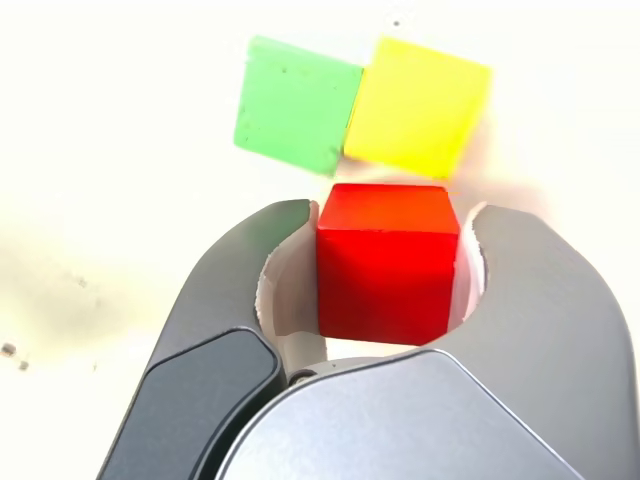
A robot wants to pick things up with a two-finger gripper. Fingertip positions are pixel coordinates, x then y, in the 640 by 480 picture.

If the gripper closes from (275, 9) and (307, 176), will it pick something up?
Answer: Yes

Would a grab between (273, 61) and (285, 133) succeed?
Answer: No

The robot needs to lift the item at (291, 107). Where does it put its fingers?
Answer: [[350, 182], [364, 5]]

